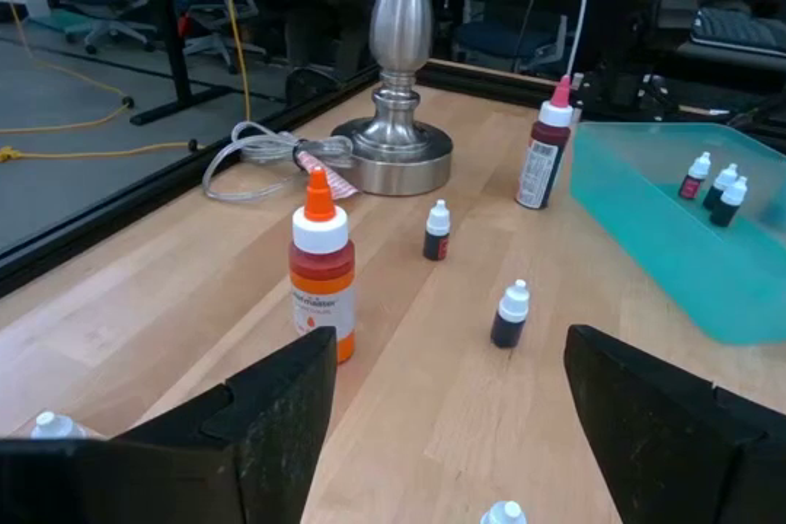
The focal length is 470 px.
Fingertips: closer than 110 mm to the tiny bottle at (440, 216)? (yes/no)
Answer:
No
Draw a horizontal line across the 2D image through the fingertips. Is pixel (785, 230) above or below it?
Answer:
In the 2D image, pixel (785, 230) is above the fingertips.
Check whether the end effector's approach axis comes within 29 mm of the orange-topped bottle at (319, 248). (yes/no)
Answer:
No
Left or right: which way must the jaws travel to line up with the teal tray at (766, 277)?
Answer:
Easy: right.
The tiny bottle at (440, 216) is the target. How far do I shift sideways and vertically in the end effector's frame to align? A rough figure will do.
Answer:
The alignment correction needed for the tiny bottle at (440, 216) in the end effector's frame is 9 mm right and 30 mm down.
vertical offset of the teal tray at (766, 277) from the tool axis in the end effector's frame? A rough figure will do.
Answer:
For the arm to point straight at the teal tray at (766, 277), its up/down shift in the gripper frame is 48 mm down.
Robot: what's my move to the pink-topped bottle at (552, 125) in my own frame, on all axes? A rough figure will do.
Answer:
Head 109 mm right, 32 mm up and 327 mm forward.
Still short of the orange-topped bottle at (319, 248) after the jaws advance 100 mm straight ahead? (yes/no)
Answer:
Yes
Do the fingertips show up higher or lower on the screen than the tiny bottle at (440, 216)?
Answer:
In the photo, the fingertips appear lower than the tiny bottle at (440, 216).
